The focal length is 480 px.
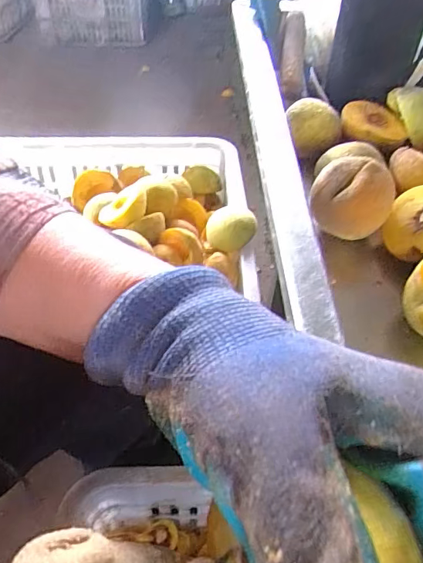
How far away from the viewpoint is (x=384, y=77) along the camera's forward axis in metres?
0.501

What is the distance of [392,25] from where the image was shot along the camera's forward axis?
18.42 inches

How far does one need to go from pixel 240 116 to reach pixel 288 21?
822 millimetres

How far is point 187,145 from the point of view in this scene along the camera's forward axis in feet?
2.391

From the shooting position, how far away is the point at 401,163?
411 millimetres

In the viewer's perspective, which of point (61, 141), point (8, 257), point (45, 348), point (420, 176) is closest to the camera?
point (8, 257)

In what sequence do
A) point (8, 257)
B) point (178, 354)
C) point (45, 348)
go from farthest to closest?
point (45, 348)
point (8, 257)
point (178, 354)

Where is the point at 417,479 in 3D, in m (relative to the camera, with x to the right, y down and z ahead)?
(0.046, 0.044, 0.107)

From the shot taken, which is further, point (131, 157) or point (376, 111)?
point (131, 157)

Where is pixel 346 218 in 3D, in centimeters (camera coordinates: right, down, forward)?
(10.4, -4.8, 37.3)

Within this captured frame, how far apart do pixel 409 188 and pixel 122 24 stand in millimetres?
1434

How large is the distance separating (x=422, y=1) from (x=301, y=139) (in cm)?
15.9

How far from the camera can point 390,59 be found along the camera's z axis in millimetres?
490

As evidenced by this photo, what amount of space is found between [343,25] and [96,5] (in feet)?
4.178

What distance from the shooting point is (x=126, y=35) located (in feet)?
5.156

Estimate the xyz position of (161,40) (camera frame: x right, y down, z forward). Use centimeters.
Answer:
(-16.2, -78.1, 158.9)

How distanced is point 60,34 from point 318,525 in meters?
1.753

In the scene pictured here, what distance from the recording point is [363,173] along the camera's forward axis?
0.364 m

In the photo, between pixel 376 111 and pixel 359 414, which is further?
pixel 376 111

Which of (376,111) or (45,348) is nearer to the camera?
(45,348)

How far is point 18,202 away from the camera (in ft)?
0.601

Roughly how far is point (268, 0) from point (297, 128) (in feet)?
0.756

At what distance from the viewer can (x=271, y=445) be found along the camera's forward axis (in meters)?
0.103
